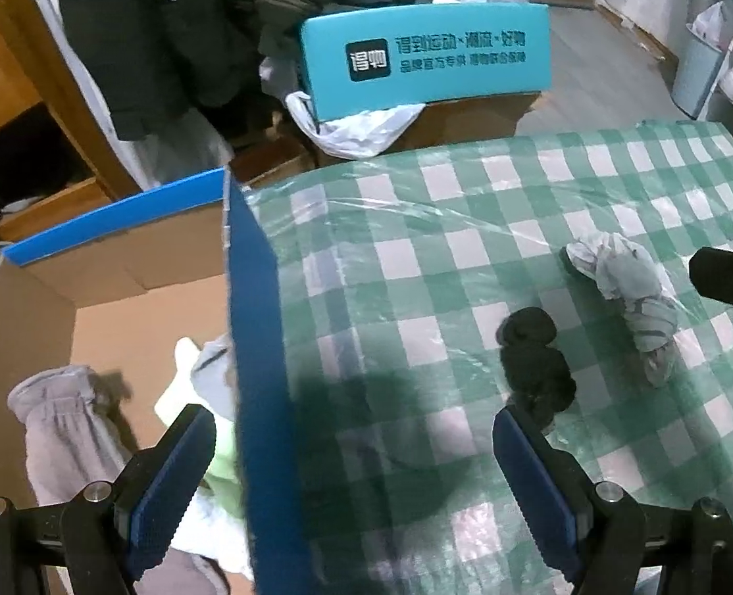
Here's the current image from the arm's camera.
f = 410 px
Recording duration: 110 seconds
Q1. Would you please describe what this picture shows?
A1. Dark gripper fingers are seen above a table with a checked cloth, where two bunched-up pieces of fabric lie beside an open box holding more cloth items, with a teal box in the background.

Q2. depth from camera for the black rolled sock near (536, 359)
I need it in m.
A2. Approximately 0.24 m.

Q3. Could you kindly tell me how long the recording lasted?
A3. The recording lasted 110 seconds.

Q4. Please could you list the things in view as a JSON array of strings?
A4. ["open cardboard box with blue outer sides", "grey cloth item", "white and pale green cloth items", "checked tablecloth", "black bunched-up fabric item", "white-grey bunched-up fabric item", "teal box with Chinese text", "white plastic bag", "dark clothing", "dark gripper fingers"]

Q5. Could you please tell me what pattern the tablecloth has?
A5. The tablecloth has a green and white checked pattern.

